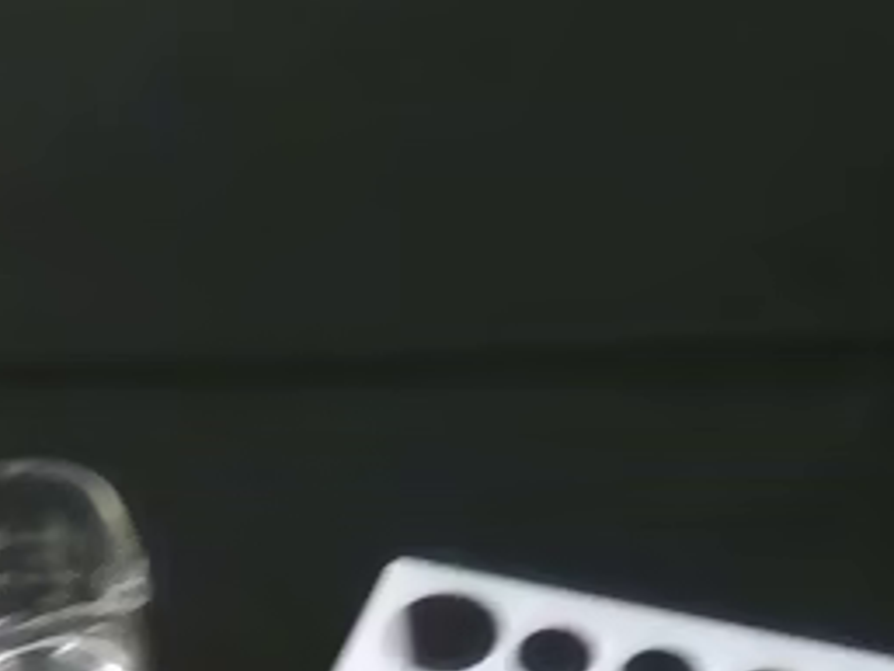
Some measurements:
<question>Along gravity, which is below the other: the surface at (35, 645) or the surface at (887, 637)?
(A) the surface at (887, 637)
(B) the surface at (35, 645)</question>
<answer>A</answer>
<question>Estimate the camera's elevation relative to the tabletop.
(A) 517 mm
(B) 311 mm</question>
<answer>A</answer>
